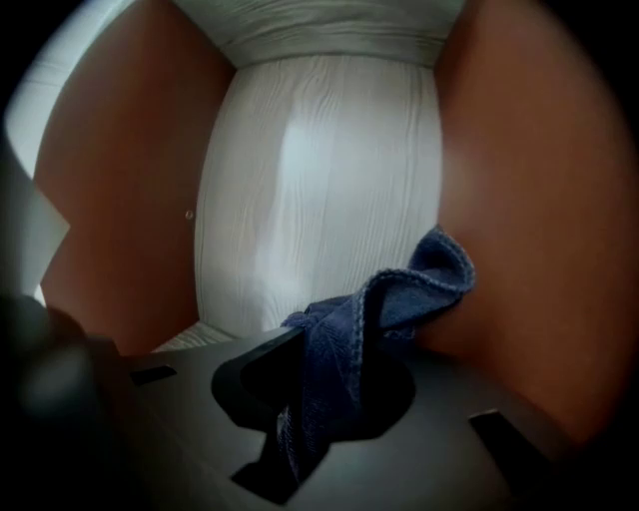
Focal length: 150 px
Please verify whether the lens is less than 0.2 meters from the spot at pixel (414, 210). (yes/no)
Yes.

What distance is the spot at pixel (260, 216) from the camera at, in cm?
11.1 centimeters.

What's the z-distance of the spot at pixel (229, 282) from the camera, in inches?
4.9 inches.

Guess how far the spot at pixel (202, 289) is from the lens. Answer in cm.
13.2 centimeters.

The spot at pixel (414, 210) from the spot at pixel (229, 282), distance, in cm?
16.3 centimeters.

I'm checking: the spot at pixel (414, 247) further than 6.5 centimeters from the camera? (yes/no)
Yes.

